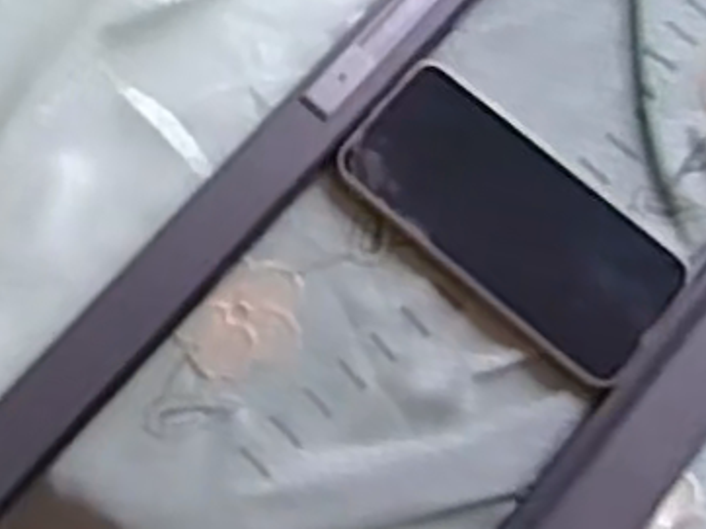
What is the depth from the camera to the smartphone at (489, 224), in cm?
62.0
